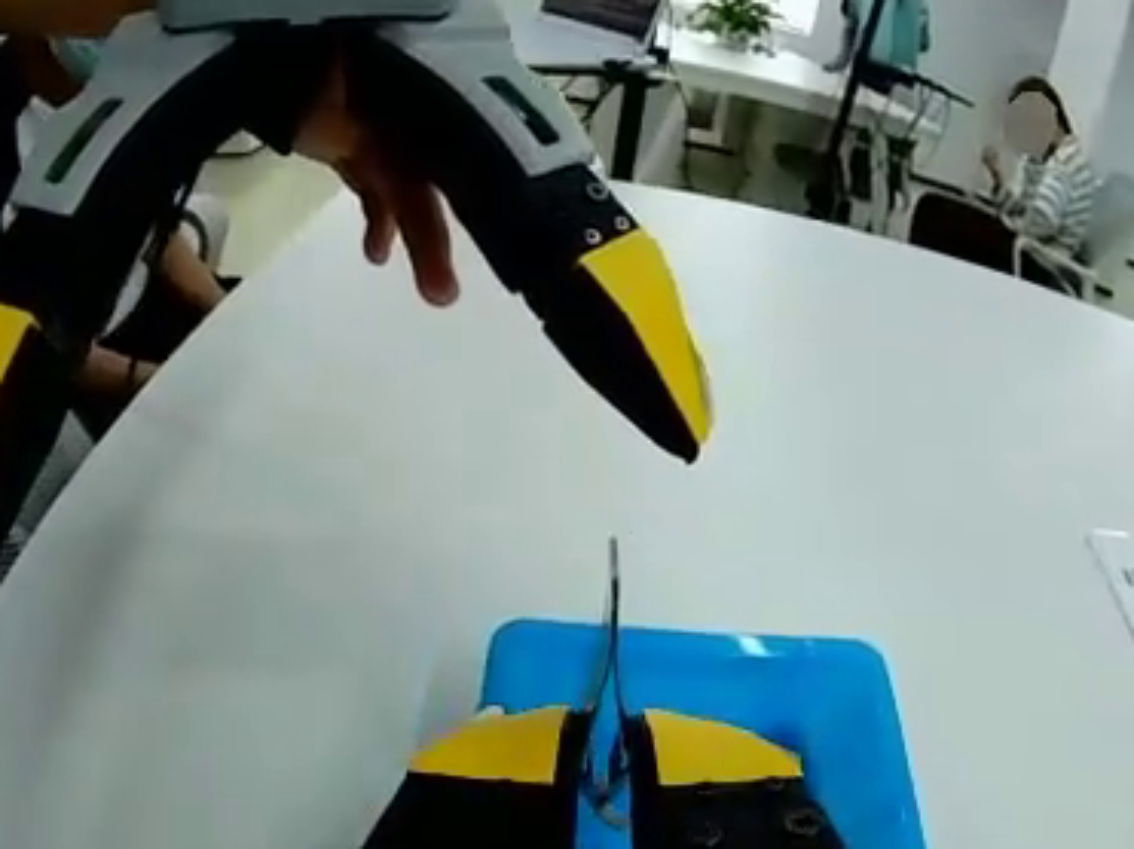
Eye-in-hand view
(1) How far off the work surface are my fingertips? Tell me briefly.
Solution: The tips are 86 mm up.
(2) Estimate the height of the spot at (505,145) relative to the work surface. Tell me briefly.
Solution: It's 171 mm up.
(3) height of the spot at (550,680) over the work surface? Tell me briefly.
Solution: It's 35 mm up.
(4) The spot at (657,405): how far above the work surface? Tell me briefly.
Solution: Its height is 132 mm.
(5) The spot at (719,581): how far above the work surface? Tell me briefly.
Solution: Its height is 0 mm.
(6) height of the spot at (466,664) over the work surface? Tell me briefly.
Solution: It's 0 mm up.
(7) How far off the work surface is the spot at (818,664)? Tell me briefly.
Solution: It's 45 mm up.
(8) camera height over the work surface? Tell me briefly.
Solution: The camera is at 211 mm.
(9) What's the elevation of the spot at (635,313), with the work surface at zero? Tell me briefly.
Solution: Its height is 147 mm.
